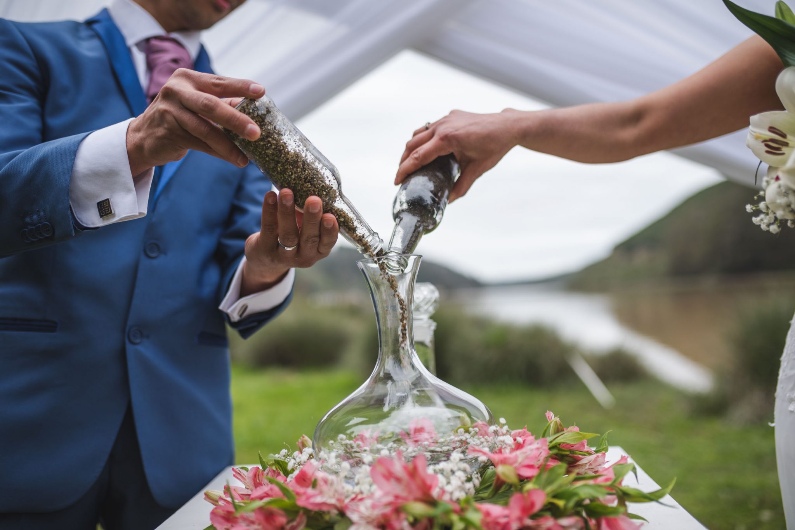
The width of the clear glass decanter located at (396, 390) is 19.9cm.
